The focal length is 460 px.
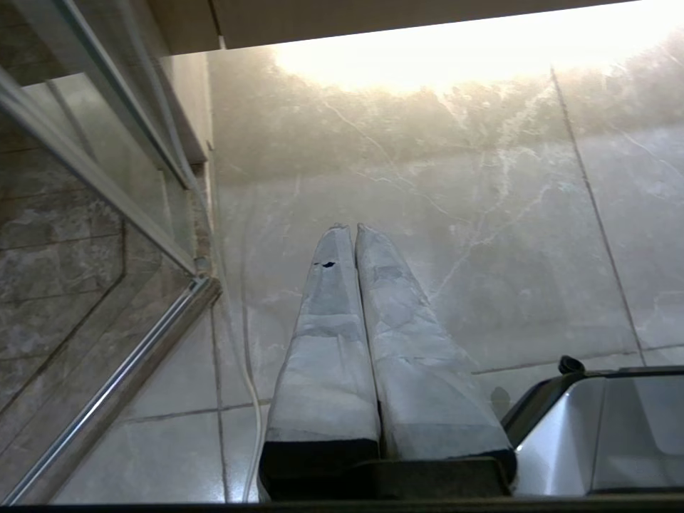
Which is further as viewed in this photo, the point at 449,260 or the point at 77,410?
the point at 449,260

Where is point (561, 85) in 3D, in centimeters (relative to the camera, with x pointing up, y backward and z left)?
(27.4, -76.2, -34.7)

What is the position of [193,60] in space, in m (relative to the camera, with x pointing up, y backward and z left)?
(0.261, -0.598, 0.200)

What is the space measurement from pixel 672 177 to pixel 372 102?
47.1 cm

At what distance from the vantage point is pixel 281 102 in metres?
0.710

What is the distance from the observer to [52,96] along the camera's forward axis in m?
0.279

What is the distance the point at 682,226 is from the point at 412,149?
16.26 inches

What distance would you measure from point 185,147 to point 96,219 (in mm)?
171

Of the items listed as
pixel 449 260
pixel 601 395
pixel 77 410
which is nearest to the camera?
pixel 601 395

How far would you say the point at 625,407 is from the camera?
0.401 meters

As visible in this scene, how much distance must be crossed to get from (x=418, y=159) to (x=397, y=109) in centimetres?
9.1

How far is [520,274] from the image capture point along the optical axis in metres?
0.668

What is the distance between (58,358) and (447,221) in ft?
1.815

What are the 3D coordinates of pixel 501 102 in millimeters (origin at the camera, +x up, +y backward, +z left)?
(243, -744, -247)

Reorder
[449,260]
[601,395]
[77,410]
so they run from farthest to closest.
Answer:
[449,260] → [77,410] → [601,395]

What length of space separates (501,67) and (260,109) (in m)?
0.395

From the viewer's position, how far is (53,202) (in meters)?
0.608

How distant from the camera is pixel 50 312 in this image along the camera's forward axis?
1.841ft

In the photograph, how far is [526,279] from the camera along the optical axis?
26.25 inches

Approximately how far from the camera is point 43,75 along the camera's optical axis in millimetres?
273

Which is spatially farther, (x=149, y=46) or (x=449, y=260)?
(x=449, y=260)

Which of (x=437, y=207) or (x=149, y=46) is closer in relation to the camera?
(x=149, y=46)

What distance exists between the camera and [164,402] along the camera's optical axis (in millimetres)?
562
